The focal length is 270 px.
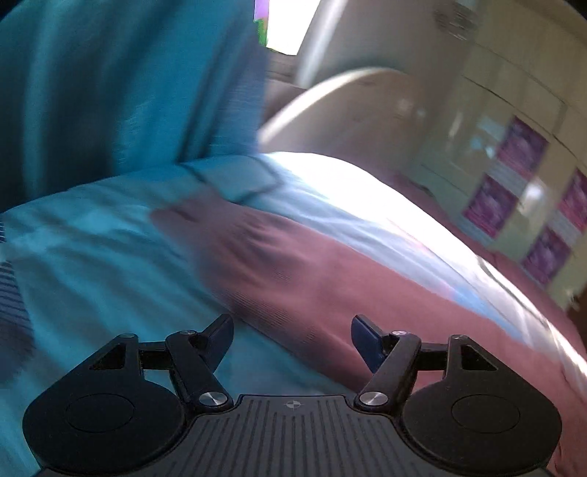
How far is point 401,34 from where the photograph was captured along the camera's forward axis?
87.5 cm

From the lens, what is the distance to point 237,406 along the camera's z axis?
6.0cm

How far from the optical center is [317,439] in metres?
0.050

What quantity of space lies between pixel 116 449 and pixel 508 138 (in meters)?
2.671

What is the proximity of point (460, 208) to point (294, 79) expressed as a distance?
6.600ft

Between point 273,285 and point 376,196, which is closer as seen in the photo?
point 273,285

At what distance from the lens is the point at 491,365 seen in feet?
0.224

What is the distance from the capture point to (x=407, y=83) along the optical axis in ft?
3.460

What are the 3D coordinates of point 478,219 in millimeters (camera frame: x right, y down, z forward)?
(1608, -332, 2040)

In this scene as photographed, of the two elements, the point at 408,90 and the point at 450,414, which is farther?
the point at 408,90

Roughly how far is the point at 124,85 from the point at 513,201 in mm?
2643

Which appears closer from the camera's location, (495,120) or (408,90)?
(408,90)

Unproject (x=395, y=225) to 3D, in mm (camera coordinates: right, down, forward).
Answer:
(143, -47, 383)

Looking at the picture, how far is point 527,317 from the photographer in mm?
341

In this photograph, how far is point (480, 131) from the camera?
1.793 m

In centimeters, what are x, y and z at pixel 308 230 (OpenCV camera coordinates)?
(1.1, -2.7, 27.5)

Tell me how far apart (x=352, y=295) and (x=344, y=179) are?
270 mm

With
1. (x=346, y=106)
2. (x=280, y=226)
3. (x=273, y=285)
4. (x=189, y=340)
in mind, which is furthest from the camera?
(x=346, y=106)

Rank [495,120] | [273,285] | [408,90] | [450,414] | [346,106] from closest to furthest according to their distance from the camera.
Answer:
[450,414] → [273,285] → [346,106] → [408,90] → [495,120]

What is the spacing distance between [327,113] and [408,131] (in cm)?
93.1

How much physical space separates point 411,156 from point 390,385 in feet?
7.142

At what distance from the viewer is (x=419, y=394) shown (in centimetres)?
6.0

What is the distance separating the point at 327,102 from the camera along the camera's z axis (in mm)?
764
